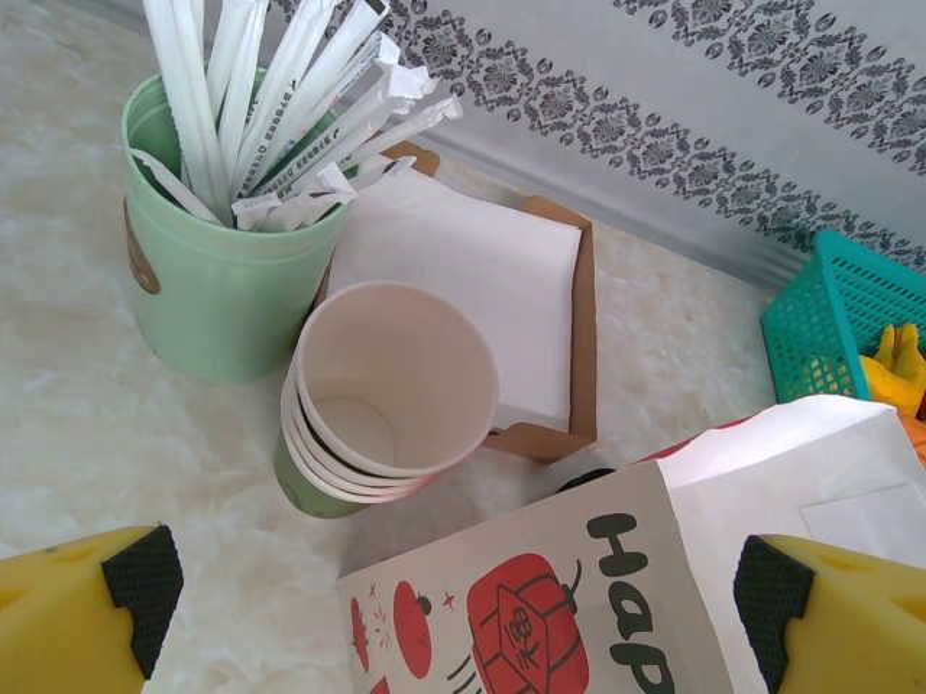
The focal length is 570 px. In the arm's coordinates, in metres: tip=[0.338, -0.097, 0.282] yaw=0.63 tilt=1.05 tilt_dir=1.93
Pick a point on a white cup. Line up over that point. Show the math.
White cup: at (397, 376)
Spot straight below the gripper: (239, 644)
Gap right in the image ≈ 0.045 m
Gap up in the image ≈ 0.127 m
Image right, in the arm's axes = (cos(yaw), sin(yaw)) = (cos(0.63), sin(0.63)) = (0.808, 0.589)
Image up, in the arm's axes = (-sin(yaw), cos(yaw)) = (-0.589, 0.808)
Move = gap right · image right + gap up · image up = 0.045 · (0.808, 0.589) + 0.127 · (-0.589, 0.808) = (-0.038, 0.129) m
Target = tip + move = (0.338, -0.097) + (-0.038, 0.129) = (0.300, 0.032) m
Length of the move = √((-0.038)² + 0.129²) = 0.134 m
Lined up before the move (within 0.02 m)? 0.134 ≥ 0.02, so no
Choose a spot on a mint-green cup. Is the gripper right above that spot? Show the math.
Mint-green cup: at (223, 297)
Spot straight below the gripper: (239, 644)
Gap right in the image ≈ -0.049 m
Gap up in the image ≈ 0.145 m
Image right, in the arm's axes = (cos(yaw), sin(yaw)) = (cos(0.63), sin(0.63)) = (0.808, 0.589)
Image up, in the arm's axes = (-sin(yaw), cos(yaw)) = (-0.589, 0.808)
Move = gap right · image right + gap up · image up = -0.049 · (0.808, 0.589) + 0.145 · (-0.589, 0.808) = (-0.125, 0.088) m
Target = tip + move = (0.338, -0.097) + (-0.125, 0.088) = (0.213, -0.009) m
Length of the move = √((-0.125)² + 0.088²) = 0.153 m
Lined up (within 0.02 m)? 0.153 ≥ 0.02, so no
